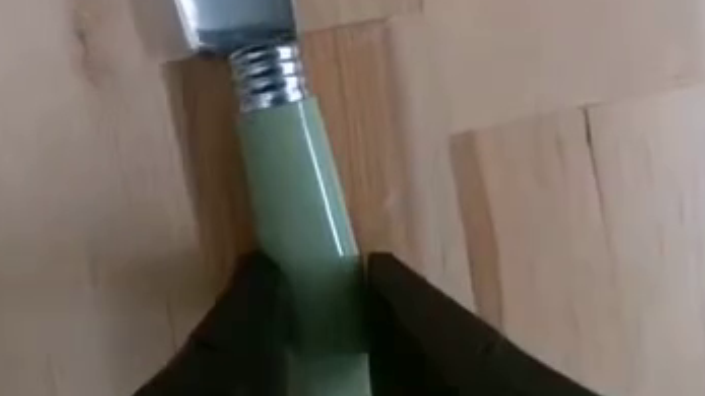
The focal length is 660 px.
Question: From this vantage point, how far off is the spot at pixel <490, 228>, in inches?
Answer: 3.8 in or so.

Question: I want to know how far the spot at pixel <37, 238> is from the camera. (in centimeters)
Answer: 8.5 cm.

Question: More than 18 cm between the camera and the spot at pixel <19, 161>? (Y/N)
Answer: N.

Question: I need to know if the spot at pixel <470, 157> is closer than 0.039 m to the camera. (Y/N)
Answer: N.

